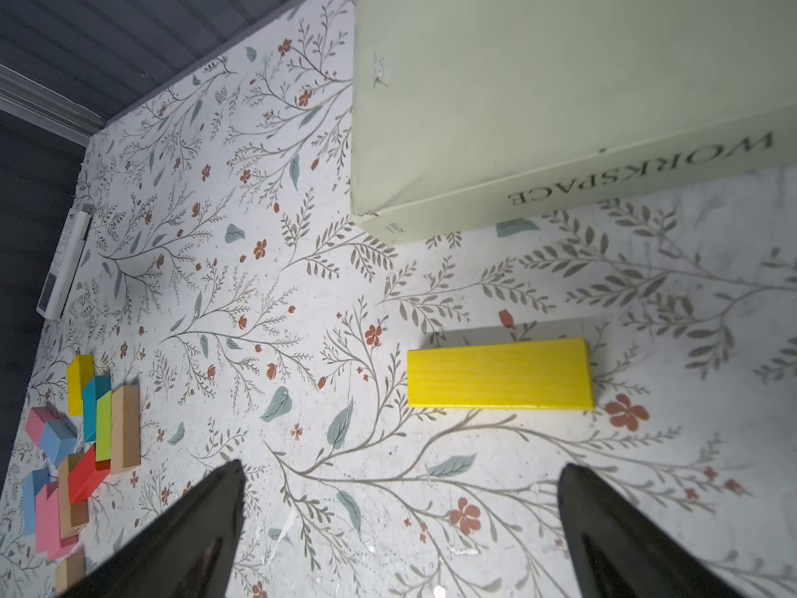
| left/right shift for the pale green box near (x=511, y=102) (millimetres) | right by 48 |
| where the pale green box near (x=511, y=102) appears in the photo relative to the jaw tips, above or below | above |
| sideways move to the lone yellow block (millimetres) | right by 43 |
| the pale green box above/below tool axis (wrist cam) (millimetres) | up by 92 |
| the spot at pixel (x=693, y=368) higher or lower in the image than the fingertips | higher |
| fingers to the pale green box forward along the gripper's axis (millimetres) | 114 |
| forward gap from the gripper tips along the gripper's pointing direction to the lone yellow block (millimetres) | 66 |
